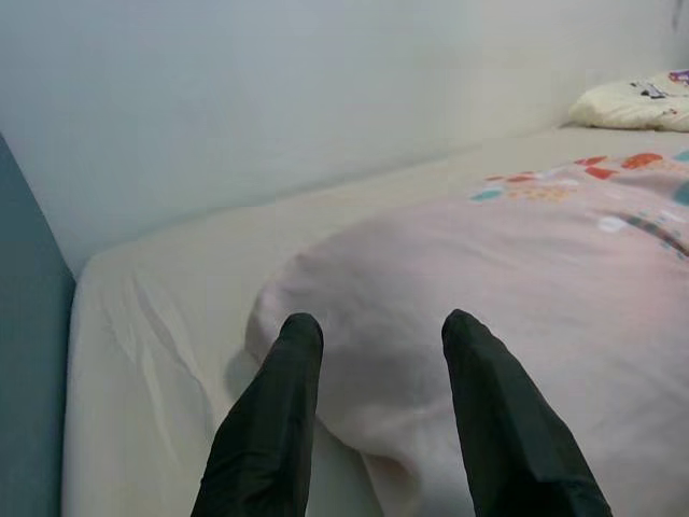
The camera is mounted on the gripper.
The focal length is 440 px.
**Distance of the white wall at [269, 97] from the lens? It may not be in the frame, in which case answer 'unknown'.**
83.2 cm or so.

